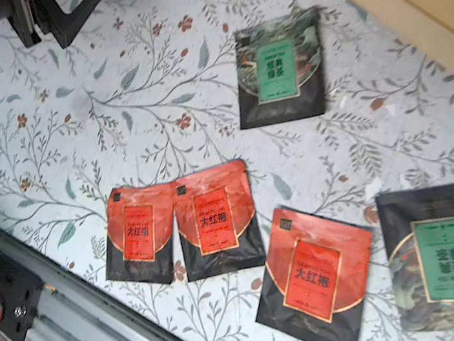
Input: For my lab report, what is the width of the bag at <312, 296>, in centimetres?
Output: 7.8
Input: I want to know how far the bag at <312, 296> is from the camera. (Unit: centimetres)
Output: 33.8
